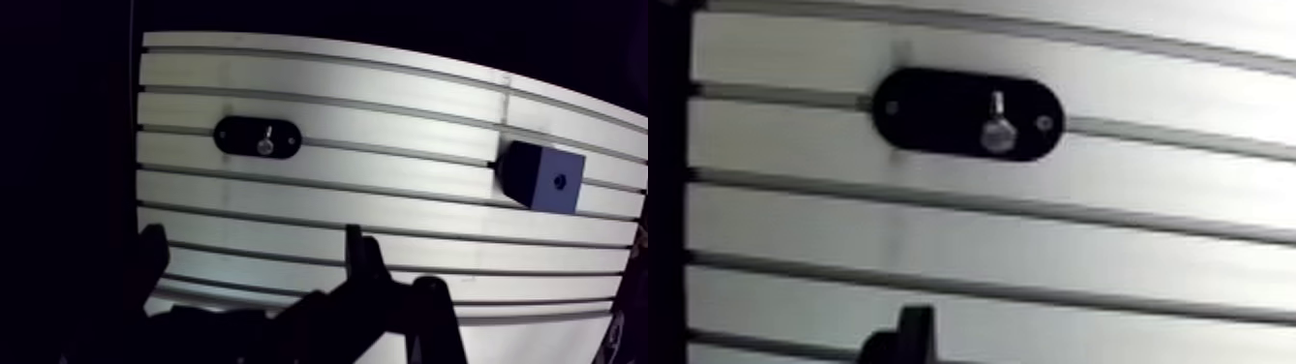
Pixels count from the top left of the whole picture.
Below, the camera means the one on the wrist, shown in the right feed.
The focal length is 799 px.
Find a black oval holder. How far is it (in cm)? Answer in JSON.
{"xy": [924, 112], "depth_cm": 42.2}
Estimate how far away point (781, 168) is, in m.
0.44
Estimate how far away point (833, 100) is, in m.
0.44
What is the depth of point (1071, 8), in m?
0.42
